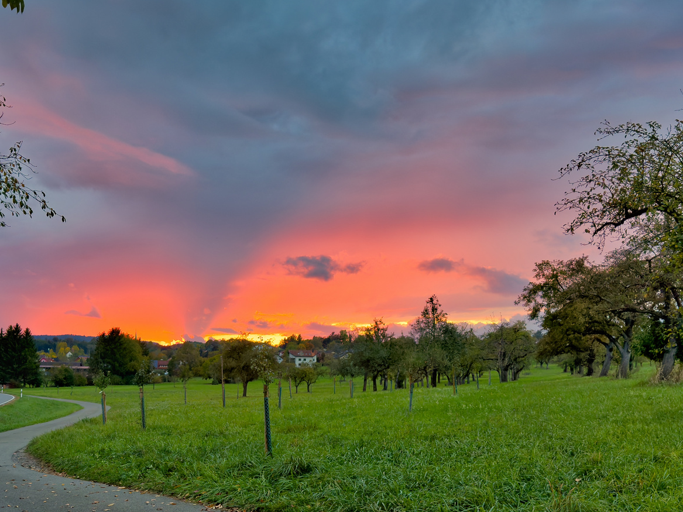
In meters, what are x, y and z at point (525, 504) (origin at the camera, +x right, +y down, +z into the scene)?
(2.19, 3.03, 7.18)

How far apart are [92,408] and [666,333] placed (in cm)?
3513

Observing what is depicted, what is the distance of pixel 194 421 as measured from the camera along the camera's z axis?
18.0 meters

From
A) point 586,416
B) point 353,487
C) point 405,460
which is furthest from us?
point 586,416

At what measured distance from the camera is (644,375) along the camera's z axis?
1567 inches

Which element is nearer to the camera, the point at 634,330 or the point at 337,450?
the point at 337,450

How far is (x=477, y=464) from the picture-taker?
926cm

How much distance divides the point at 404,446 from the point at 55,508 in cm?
649

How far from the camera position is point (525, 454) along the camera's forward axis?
999cm

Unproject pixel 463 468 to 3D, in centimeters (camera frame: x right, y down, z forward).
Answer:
(184, 330, 902)

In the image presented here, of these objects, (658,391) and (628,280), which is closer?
(658,391)

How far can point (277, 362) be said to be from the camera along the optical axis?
163ft

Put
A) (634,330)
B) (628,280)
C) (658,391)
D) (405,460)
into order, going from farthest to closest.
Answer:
(634,330)
(628,280)
(658,391)
(405,460)

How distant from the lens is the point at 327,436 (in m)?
13.0

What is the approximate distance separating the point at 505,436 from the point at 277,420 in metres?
7.64

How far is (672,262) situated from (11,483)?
15.6 metres

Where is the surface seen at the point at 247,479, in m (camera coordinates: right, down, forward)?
(-1.57, 3.69, 9.11)

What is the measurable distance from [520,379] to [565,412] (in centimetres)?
5093

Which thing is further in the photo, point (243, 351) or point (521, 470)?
point (243, 351)

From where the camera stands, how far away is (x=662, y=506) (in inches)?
268

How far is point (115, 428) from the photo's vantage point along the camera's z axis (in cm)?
1657

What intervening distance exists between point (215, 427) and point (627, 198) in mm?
12561

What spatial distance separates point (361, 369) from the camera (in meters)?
60.5
